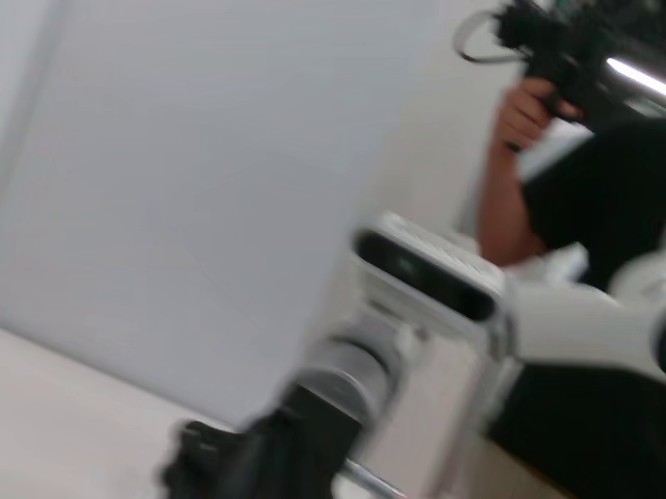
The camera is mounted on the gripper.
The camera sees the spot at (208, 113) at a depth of 0.692 metres.
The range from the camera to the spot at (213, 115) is 0.693 metres.
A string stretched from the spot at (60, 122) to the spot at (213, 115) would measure 0.162 metres.
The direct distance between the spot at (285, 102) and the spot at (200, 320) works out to 0.266 metres.
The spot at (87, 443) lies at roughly 0.558 metres from the camera.
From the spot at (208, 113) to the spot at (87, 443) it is 0.354 metres.
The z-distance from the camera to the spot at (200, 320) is 0.732 metres.
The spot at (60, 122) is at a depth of 0.684 metres.
